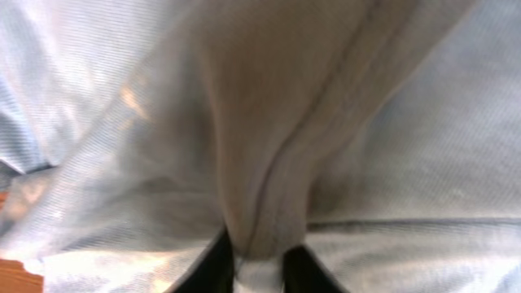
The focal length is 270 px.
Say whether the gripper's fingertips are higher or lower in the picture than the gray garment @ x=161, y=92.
lower
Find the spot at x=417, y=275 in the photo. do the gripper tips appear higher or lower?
higher
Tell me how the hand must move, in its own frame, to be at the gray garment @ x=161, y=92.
left 3.1 centimetres; up 5.1 centimetres; forward 1.2 centimetres
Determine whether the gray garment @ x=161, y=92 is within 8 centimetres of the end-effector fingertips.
yes
